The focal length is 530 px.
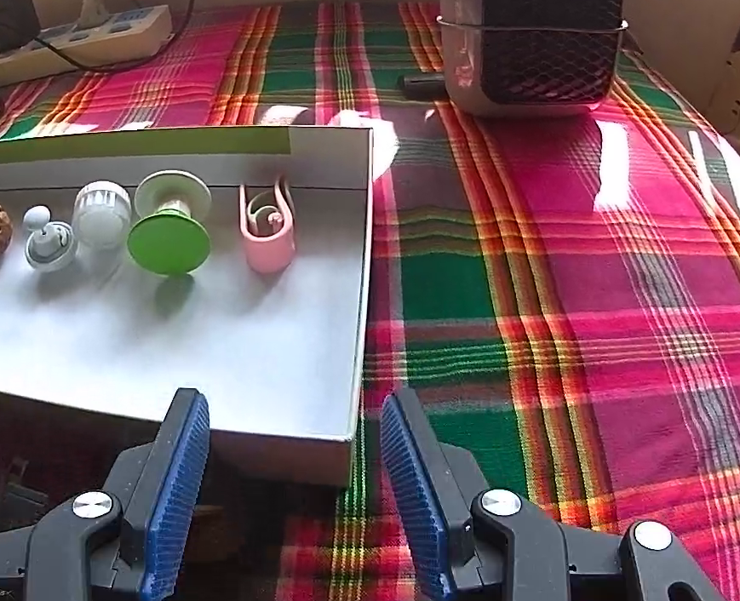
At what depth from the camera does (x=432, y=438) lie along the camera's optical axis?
0.10m

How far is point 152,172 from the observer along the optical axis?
23.9 centimetres

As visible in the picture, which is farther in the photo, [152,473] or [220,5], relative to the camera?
[220,5]

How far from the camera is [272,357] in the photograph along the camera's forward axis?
7.27 inches

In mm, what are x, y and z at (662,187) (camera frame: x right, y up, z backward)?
(172, 61, -265)

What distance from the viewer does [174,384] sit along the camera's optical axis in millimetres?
175

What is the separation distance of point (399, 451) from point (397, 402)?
1.4cm

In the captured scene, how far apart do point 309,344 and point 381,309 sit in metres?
0.03

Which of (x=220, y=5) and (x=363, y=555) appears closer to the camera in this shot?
(x=363, y=555)

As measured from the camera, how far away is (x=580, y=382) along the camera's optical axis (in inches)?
7.14

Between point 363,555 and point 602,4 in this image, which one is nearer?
point 363,555

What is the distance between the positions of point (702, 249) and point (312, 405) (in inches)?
8.27

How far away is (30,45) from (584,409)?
0.50m

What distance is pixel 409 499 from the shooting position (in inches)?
3.79

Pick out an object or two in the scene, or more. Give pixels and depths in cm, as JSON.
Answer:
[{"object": "power strip", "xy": [56, 42], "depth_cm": 35.8}, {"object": "green spool", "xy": [167, 234], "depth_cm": 19.1}, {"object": "pink clip", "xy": [266, 234], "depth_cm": 21.1}, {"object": "open cardboard box", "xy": [158, 140], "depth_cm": 22.6}, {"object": "ribbed white cap", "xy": [103, 213], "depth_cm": 20.3}, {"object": "small fan heater", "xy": [533, 17], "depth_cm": 24.4}]

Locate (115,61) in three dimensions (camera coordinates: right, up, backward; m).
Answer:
(-0.206, 0.199, -0.365)

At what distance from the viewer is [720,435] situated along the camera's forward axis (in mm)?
164

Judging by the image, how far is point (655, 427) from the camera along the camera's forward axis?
16.8 cm
